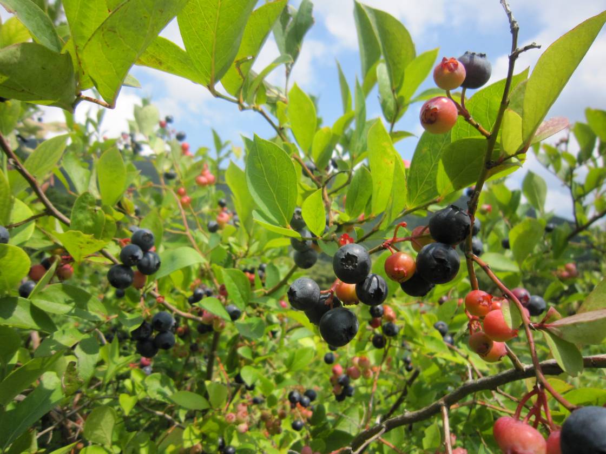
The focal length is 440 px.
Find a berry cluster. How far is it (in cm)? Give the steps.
Location: (449, 81)
Opposite edges: (425, 130), (477, 54)
Span in the image = √((477 - 425)² + (130 - 54)²) = 92 px
Real span ≈ 2.7 cm
Depth = focal length · real span / span in the image = 440 · 2.7 / 92 = 12.9 cm
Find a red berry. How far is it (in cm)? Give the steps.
Location: (438, 115)
Opposite edges: (424, 127), (453, 102)
Span in the image = √((453 - 424)² + (127 - 102)²) = 38 px
Real span ≈ 1.1 cm
Depth = focal length · real span / span in the image = 440 · 1.1 / 38 = 12.7 cm
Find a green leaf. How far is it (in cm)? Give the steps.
Location: (384, 171)
Opposite edges: (377, 121), (392, 218)
Span in the image = √((392 - 377)² + (218 - 121)²) = 98 px
Real span ≈ 3.1 cm
Depth = focal length · real span / span in the image = 440 · 3.1 / 98 = 13.9 cm
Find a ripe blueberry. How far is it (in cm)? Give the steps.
Location: (437, 263)
Opposite edges: (416, 262), (460, 265)
Span in the image = √((460 - 416)² + (265 - 262)²) = 44 px
Real span ≈ 1.2 cm
Depth = focal length · real span / span in the image = 440 · 1.2 / 44 = 12.0 cm
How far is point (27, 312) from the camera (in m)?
0.158
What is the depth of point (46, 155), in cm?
18.1
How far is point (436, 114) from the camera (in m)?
0.124
